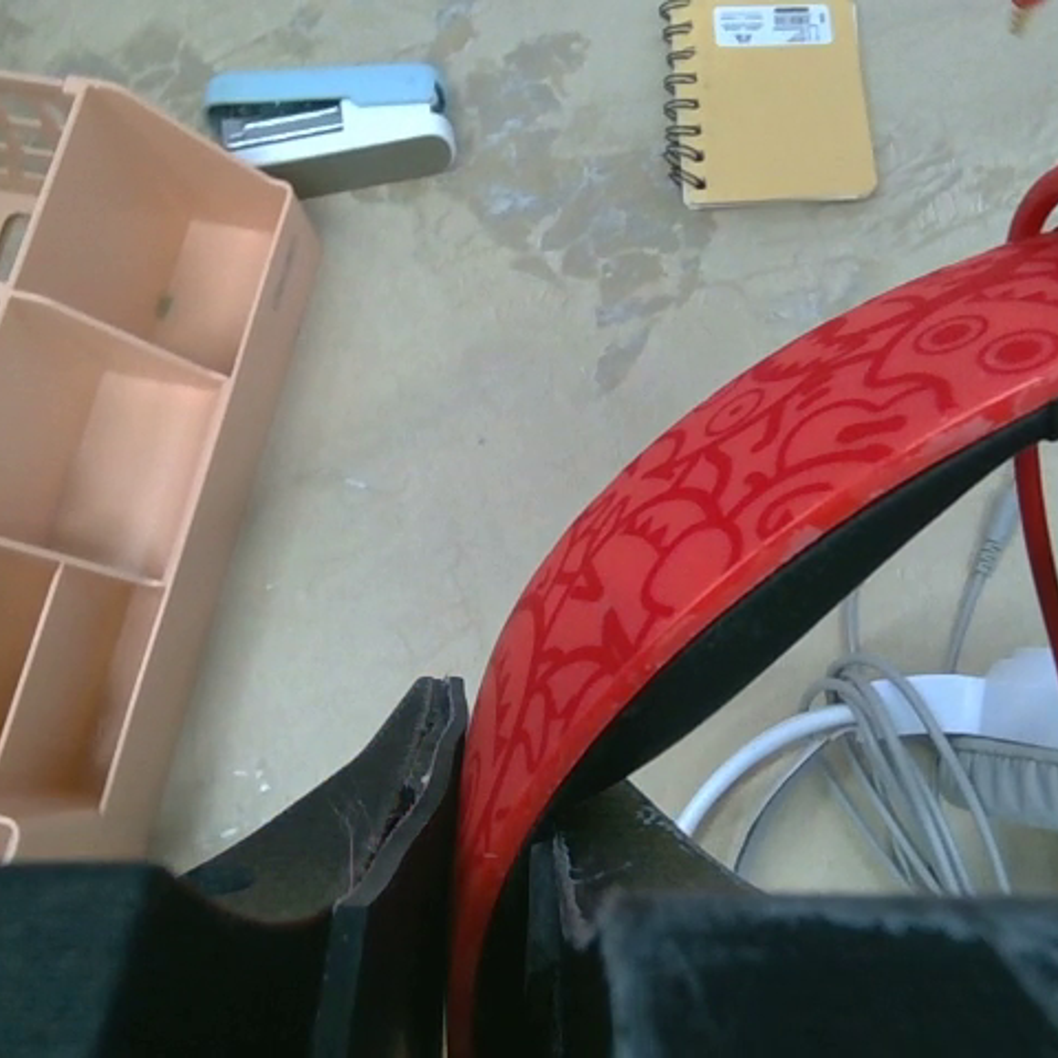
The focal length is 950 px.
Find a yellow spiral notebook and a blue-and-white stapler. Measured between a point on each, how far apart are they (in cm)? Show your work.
Yellow spiral notebook: at (772, 131), depth ≈ 39.9 cm
Blue-and-white stapler: at (338, 126), depth ≈ 39.5 cm
Offset across the image ≈ 18.3 cm
Depth offset = 39.9 - 39.5 = 0.4 cm
Total distance = √(offset across the image² + depth offset²) = √(18.3² + 0.4²) = 18.3 cm
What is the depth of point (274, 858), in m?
0.08
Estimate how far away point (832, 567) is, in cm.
7.8
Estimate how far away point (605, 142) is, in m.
0.41
